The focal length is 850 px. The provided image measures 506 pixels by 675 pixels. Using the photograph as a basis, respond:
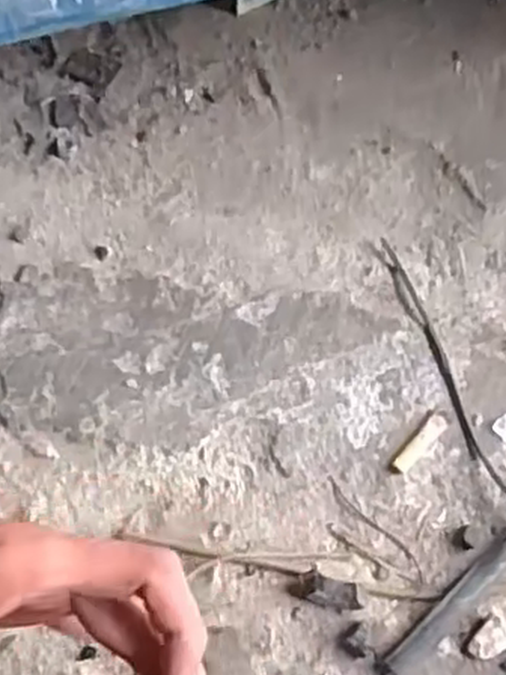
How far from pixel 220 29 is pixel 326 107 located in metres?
0.09

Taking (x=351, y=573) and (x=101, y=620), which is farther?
(x=351, y=573)

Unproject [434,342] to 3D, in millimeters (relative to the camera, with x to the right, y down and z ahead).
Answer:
(110, 4, 520)

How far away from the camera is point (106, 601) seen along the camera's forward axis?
28.2cm

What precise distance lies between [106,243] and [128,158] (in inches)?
2.54

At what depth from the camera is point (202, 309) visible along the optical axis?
52.5 centimetres

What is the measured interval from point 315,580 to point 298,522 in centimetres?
3.7

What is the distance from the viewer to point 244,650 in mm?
448

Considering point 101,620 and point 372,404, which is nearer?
point 101,620

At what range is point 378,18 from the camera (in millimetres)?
606

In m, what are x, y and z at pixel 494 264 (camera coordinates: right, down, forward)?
(0.154, -0.046, 0.550)

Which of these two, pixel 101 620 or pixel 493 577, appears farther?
pixel 493 577

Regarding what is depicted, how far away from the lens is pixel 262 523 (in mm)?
481

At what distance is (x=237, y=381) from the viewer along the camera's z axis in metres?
0.51

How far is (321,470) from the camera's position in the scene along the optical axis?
489 mm

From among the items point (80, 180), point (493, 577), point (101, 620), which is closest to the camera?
point (101, 620)

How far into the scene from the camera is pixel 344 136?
57.7cm

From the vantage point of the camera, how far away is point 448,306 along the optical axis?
0.53 metres

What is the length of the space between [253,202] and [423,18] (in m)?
0.18

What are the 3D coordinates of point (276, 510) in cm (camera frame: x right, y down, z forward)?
(1.4, 10.0, 48.4)

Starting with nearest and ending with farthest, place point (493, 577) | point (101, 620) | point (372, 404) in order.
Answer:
point (101, 620) < point (493, 577) < point (372, 404)

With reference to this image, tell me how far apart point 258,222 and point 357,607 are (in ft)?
0.82

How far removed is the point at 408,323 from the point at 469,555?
0.14 metres
